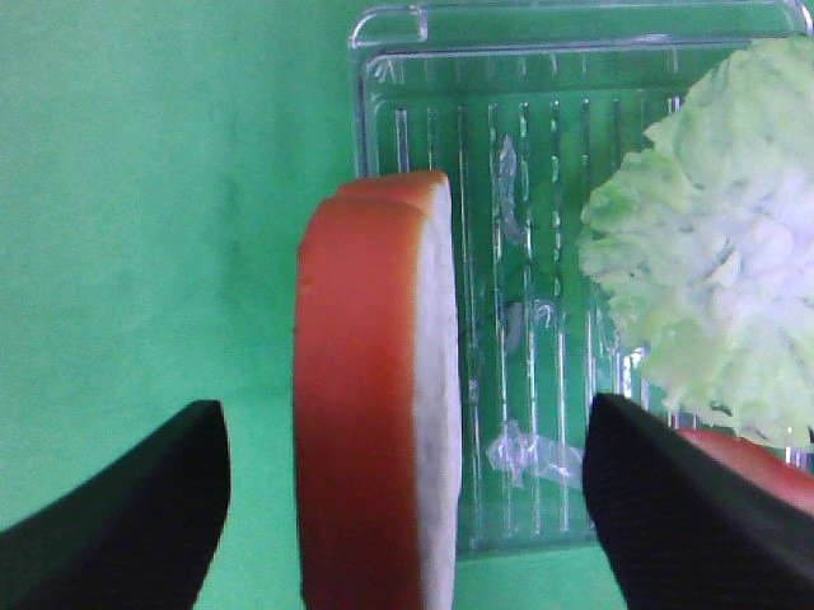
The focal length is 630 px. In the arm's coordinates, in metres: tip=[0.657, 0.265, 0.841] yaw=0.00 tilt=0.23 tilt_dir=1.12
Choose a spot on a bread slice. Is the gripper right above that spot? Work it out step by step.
Bread slice: at (375, 381)
Where the gripper would land: (404, 442)
Error right in the image ≈ -0.008 m
Error up in the image ≈ 0.021 m
Image right, in the arm's axes = (cos(yaw), sin(yaw)) = (cos(0.00), sin(0.00)) = (1.000, 0.000)
Image up, in the arm's axes = (-sin(yaw), cos(yaw)) = (0.000, 1.000)
Move = error right × image right + error up × image up = -0.008 × (1.000, 0.000) + 0.021 × (0.000, 1.000) = (-0.008, 0.021) m
Goal = tip + move = (0.657, 0.265) + (-0.008, 0.021) = (0.649, 0.286) m
Distance to move = √((-0.008)² + 0.021²) = 0.022 m
Lined up (within 0.02 m)? 0.022 ≥ 0.02, so no
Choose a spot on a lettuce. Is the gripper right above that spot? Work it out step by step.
Lettuce: at (712, 242)
Where the gripper would land: (404, 442)
Error right in the image ≈ 0.099 m
Error up in the image ≈ 0.033 m
Image right, in the arm's axes = (cos(yaw), sin(yaw)) = (cos(0.00), sin(0.00)) = (1.000, 0.000)
Image up, in the arm's axes = (-sin(yaw), cos(yaw)) = (0.000, 1.000)
Move = error right × image right + error up × image up = 0.099 × (1.000, 0.000) + 0.033 × (0.000, 1.000) = (0.099, 0.033) m
Goal = tip + move = (0.657, 0.265) + (0.099, 0.033) = (0.756, 0.298) m
Distance to move = √(0.099² + 0.033²) = 0.104 m
Lined up (within 0.02 m)? 0.104 ≥ 0.02, so no
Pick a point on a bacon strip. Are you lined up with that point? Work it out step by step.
Bacon strip: at (751, 464)
Where the gripper would land: (404, 442)
Error right in the image ≈ 0.125 m
Error up in the image ≈ -0.042 m
Image right, in the arm's axes = (cos(yaw), sin(yaw)) = (cos(0.00), sin(0.00)) = (1.000, 0.000)
Image up, in the arm's axes = (-sin(yaw), cos(yaw)) = (0.000, 1.000)
Move = error right × image right + error up × image up = 0.125 × (1.000, 0.000) + (-0.042) × (0.000, 1.000) = (0.125, -0.042) m
Goal = tip + move = (0.657, 0.265) + (0.125, -0.042) = (0.782, 0.223) m
Distance to move = √(0.125² + (-0.042)²) = 0.132 m
Lined up (within 0.02 m)? 0.132 ≥ 0.02, so no
